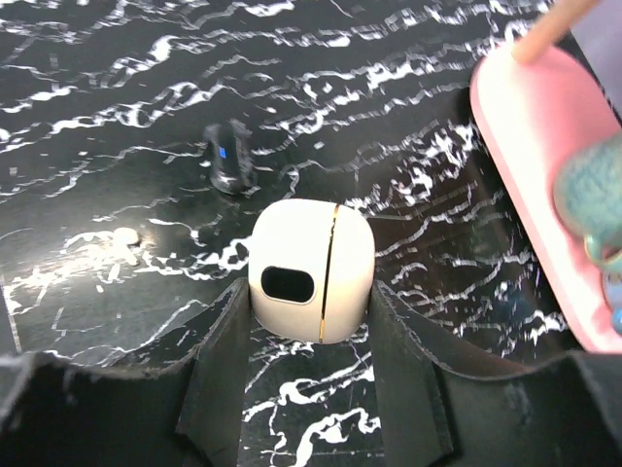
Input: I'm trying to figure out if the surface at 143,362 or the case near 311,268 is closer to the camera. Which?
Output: surface at 143,362
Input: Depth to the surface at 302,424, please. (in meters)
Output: 0.314
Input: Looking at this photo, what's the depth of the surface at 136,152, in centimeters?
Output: 34.1
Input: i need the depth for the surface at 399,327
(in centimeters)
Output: 9.3
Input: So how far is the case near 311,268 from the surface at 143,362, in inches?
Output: 2.6
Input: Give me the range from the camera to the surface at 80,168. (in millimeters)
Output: 327
